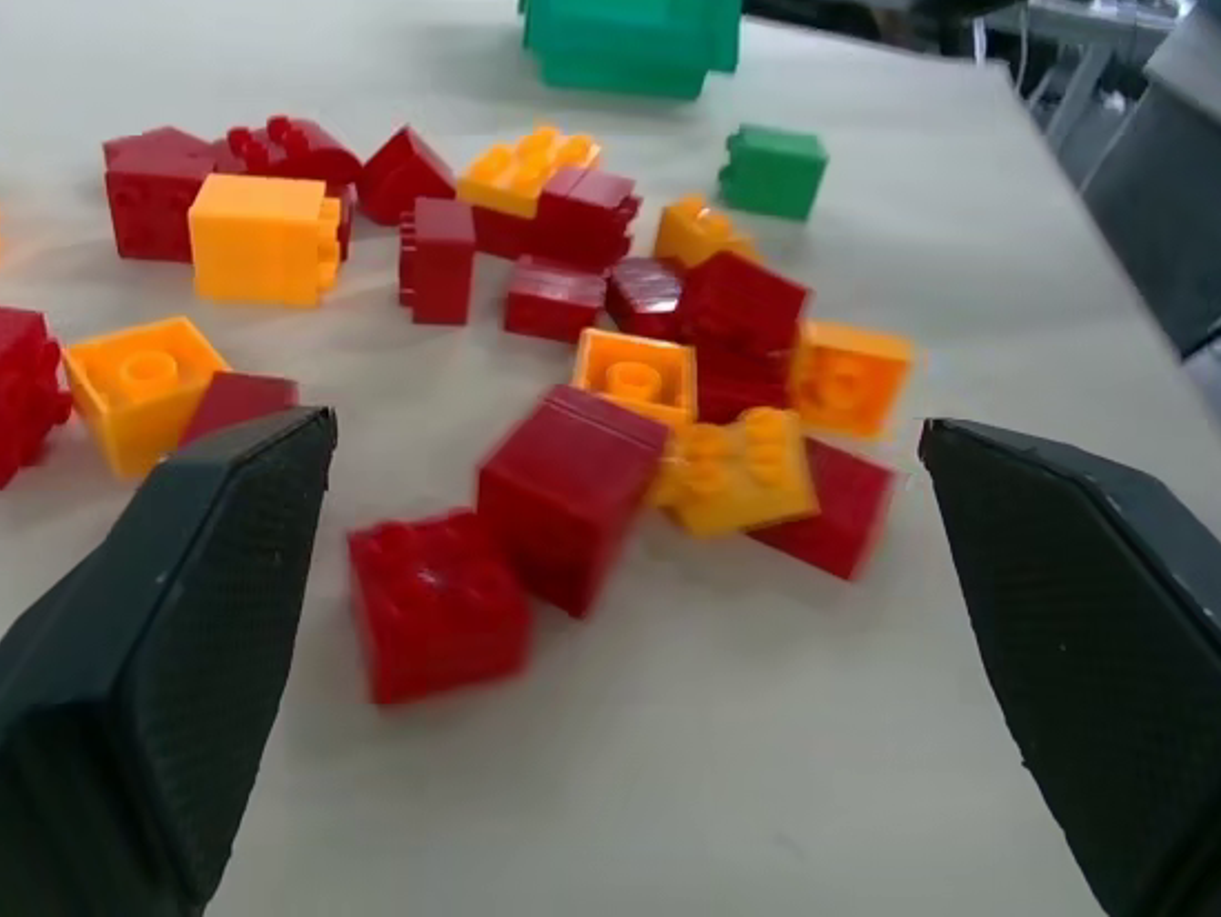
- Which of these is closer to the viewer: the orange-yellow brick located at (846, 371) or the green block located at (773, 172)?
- That would be the orange-yellow brick.
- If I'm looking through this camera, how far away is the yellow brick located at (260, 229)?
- Roughly 263 mm from the viewpoint.
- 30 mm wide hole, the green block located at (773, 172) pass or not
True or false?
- False
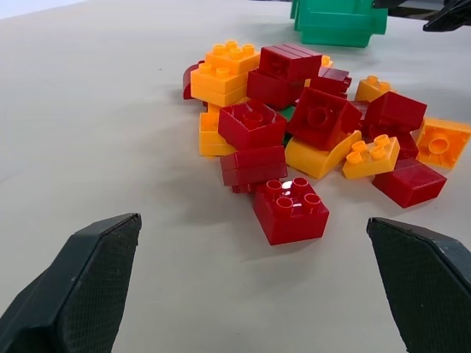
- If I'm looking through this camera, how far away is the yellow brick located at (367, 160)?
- Roughly 221 mm from the viewpoint.
